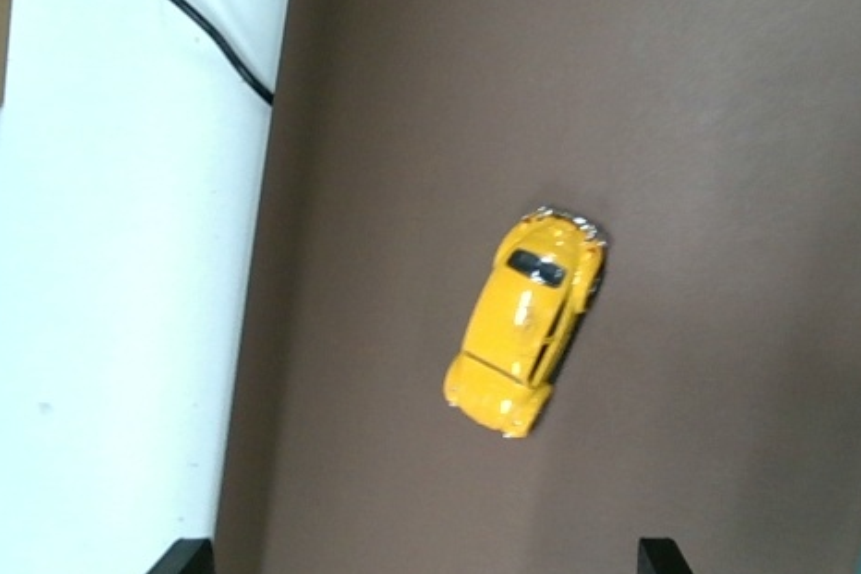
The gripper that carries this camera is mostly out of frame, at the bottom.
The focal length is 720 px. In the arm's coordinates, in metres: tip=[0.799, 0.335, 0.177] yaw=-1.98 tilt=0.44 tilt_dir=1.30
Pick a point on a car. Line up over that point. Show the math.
Car: pixel (551, 259)
Going straight down, the gripper lands at: (621, 358)
Gap right in the picture ~ -0.026 m
Gap up in the picture ~ 0.049 m
Picture right, in the arm's axes = (cos(yaw), sin(yaw)) = (cos(-1.98), sin(-1.98)) = (-0.398, -0.917)
Picture up, in the arm's axes = (-sin(yaw), cos(yaw)) = (0.917, -0.398)
Move = gap right * picture right + gap up * picture up = -0.026 * (-0.398, -0.917) + 0.049 * (0.917, -0.398) = (0.055, 0.004) m
New position = tip + move = (0.799, 0.335) + (0.055, 0.004) = (0.854, 0.339) m
Length of the move = sqrt(0.055**2 + 0.004**2) = 0.055 m
Lined up already (within 0.02 m)? 0.055 >= 0.02, so no
